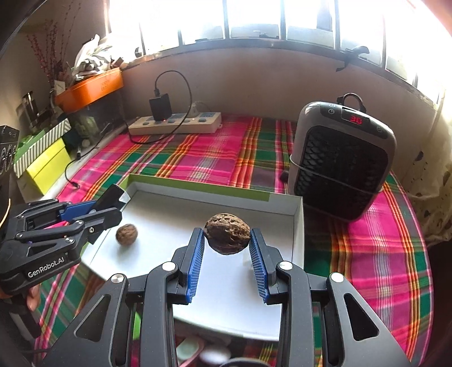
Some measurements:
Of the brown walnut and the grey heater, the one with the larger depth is the grey heater.
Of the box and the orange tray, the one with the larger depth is the orange tray.
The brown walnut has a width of 2.8 centimetres.
